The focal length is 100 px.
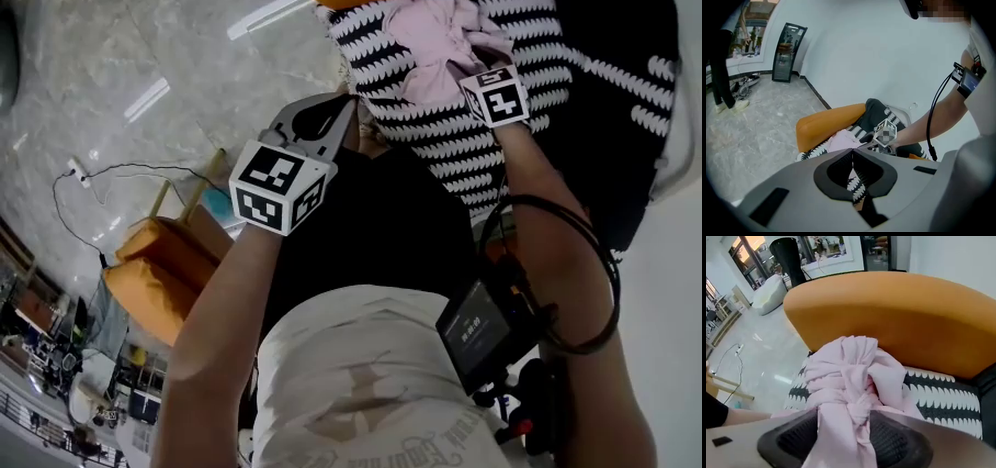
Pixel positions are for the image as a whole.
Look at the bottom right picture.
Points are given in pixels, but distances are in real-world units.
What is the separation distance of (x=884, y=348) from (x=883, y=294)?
0.350ft

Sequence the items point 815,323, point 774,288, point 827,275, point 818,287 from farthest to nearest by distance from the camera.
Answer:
point 827,275 → point 774,288 → point 815,323 → point 818,287

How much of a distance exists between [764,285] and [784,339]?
168.8 cm

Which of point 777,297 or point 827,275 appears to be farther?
point 827,275

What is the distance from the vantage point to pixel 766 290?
1485 mm

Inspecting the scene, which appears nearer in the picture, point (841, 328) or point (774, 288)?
point (841, 328)

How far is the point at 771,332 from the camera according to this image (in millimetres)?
1160

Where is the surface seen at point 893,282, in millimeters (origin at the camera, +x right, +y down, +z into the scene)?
(66, -106, 140)

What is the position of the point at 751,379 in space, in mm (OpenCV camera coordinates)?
(-980, 259, 754)

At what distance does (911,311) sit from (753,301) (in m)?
2.651

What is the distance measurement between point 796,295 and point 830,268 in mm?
2174

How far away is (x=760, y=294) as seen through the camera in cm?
150.2

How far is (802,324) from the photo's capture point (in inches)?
8.89

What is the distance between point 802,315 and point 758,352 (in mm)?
1241

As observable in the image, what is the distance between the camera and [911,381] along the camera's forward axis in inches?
8.46

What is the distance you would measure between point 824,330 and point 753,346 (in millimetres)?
1486

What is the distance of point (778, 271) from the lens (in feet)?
6.406

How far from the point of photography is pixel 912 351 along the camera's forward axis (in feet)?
0.636

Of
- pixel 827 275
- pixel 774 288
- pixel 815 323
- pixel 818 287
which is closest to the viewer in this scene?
pixel 818 287

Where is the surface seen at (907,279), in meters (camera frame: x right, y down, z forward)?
(0.090, -0.114, 0.136)

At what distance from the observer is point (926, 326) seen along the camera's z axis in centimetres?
14.2

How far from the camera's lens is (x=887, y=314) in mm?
151

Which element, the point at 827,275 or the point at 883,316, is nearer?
the point at 883,316
